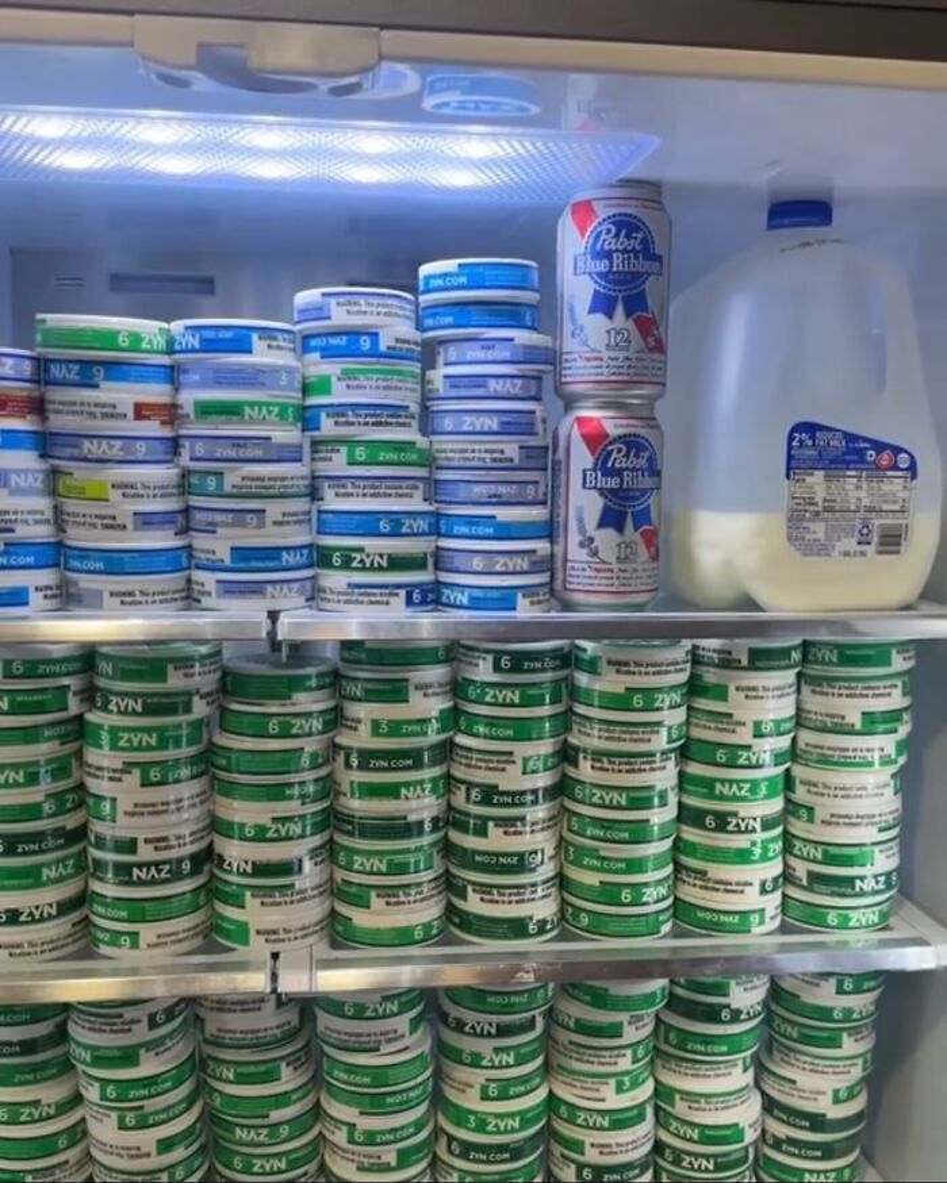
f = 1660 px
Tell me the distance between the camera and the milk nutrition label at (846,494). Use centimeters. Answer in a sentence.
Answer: The milk nutrition label at (846,494) sits about 97.3 cm away.
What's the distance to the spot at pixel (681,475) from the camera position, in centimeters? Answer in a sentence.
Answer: It's roughly 103.0 cm from the lens.
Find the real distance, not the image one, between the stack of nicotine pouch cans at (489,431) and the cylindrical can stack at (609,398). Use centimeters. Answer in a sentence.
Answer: I get 7.5 cm.
